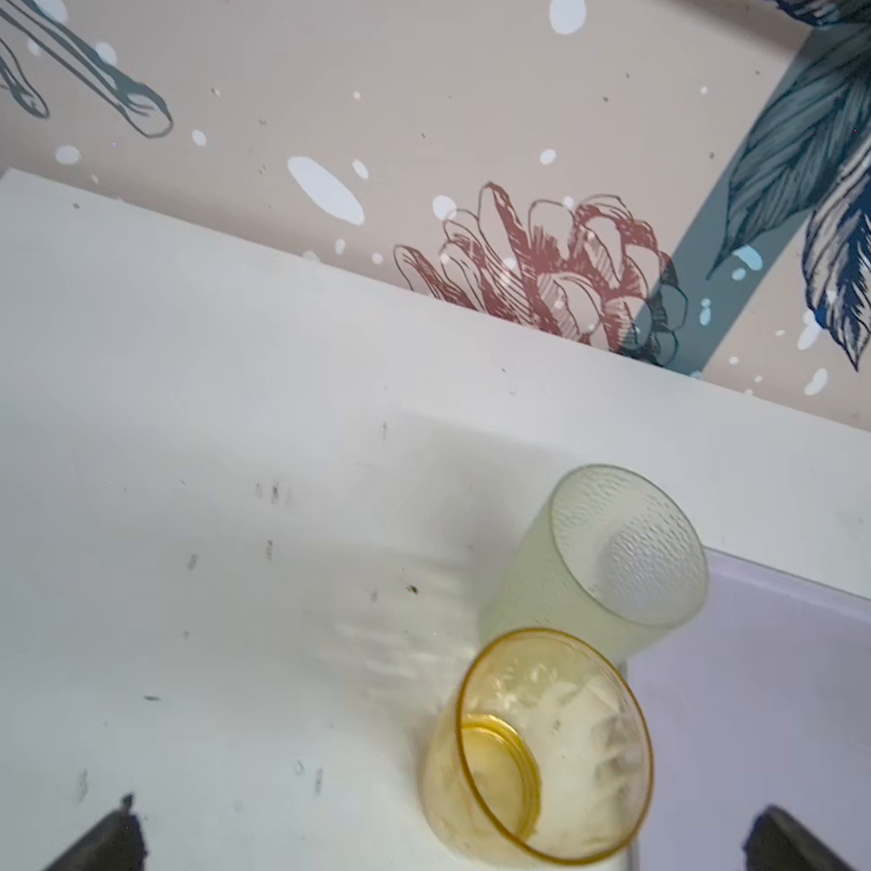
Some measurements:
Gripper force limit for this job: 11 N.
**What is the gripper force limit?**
The gripper force limit is 11 N.

**Say whether the amber-yellow tumbler seen at (536, 750) is left of the gripper.**
no

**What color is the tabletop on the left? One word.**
White

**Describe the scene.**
Two empty tumblers, one amber-yellow and one pale green, stand close together on a marked white surface, beside a flat lavender panel or tray. Behind them is a beige wall or panel printed with flowers, leaves and white spots. Blurry dark gripper tips show at the bottom corners.

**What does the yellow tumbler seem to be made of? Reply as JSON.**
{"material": "clear tinted glass or plastic"}

